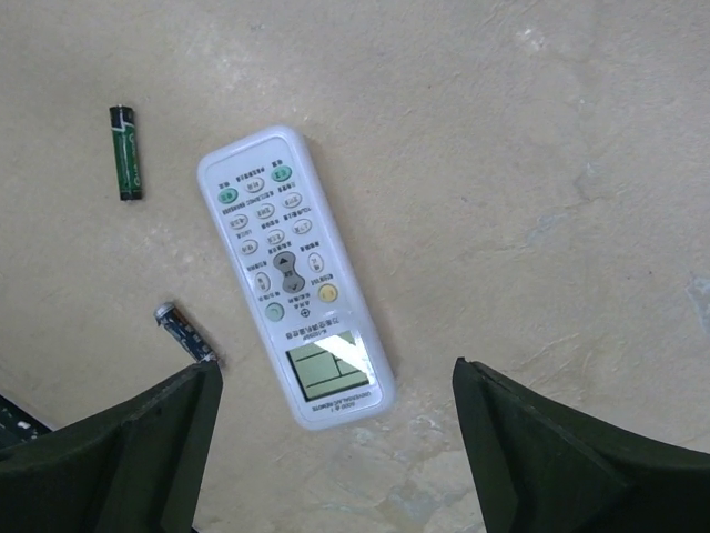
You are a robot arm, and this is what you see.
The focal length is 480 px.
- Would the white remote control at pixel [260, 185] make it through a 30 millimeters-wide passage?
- No
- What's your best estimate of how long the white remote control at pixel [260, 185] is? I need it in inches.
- 5 inches
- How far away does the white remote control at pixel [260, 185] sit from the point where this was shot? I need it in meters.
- 0.20 meters
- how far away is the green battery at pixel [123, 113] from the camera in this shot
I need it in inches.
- 9 inches
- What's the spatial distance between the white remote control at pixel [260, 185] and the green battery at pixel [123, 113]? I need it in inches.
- 3 inches
